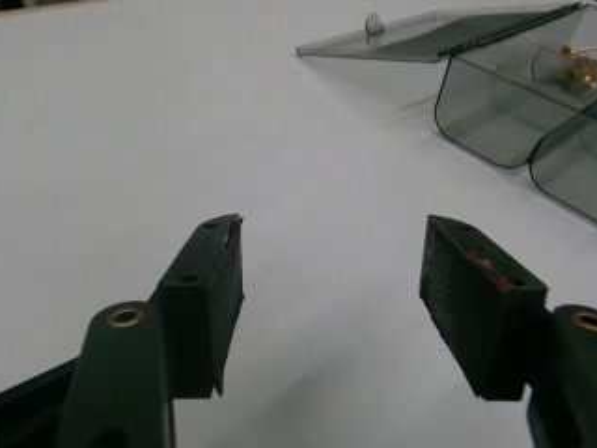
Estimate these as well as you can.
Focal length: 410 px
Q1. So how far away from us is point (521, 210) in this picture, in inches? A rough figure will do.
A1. ~8 inches

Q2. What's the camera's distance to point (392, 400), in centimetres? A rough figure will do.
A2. ~13 centimetres

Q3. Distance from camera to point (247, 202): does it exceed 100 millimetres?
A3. yes

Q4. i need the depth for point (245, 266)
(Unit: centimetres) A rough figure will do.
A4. ~16 centimetres

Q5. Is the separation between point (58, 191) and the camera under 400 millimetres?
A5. yes

